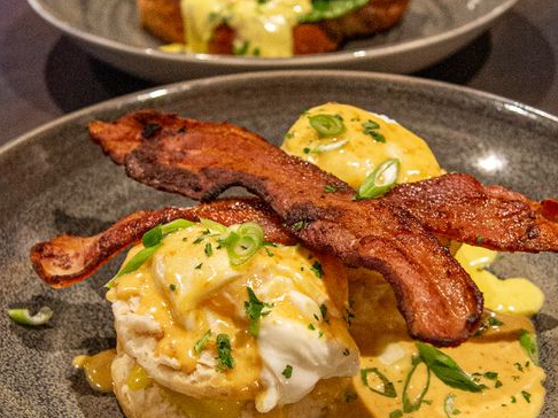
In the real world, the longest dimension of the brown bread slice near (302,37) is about 132 millimeters.
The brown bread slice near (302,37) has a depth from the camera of 796 millimeters.
